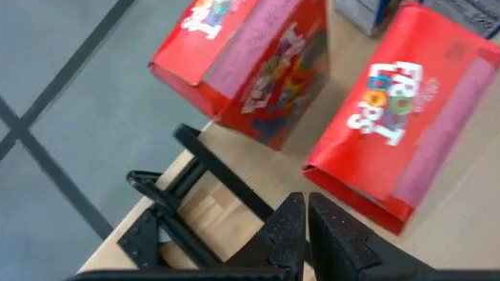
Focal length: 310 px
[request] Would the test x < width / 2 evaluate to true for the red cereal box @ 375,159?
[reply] No
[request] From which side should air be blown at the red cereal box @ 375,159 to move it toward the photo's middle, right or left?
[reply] Right
